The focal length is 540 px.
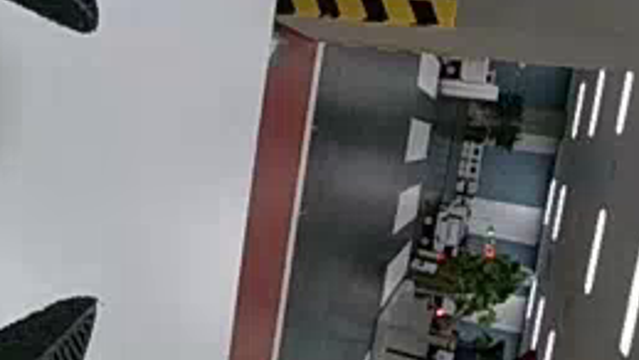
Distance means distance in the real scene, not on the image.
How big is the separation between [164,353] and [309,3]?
187.8cm

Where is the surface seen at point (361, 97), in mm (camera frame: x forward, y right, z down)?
(4160, 322, -647)

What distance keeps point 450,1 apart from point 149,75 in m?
1.77

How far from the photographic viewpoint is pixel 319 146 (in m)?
3.38

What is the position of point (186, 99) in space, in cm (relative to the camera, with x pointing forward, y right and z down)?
(37.8, -9.5, -5.7)

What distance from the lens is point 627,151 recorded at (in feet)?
23.57

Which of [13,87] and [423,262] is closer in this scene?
[13,87]

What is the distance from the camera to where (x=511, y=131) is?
12.74 m

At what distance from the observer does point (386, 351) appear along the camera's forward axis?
675.6cm

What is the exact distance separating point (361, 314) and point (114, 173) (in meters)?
5.55

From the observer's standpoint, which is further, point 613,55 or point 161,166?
point 613,55

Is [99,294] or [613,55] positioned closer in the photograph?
[99,294]

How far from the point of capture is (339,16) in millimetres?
2072

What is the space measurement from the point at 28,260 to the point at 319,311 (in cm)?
390.5

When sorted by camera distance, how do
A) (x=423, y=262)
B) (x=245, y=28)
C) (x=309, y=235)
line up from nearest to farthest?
(x=245, y=28)
(x=309, y=235)
(x=423, y=262)

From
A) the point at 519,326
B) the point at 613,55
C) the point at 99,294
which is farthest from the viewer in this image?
the point at 519,326

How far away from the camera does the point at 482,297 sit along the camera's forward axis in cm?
861.0

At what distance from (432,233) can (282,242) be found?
677.6cm

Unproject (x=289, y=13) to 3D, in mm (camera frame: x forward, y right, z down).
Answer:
(2138, -122, -675)

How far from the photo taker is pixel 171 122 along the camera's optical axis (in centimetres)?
36.6

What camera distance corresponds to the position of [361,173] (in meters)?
4.53

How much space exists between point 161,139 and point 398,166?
5903 mm

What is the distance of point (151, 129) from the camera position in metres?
0.35
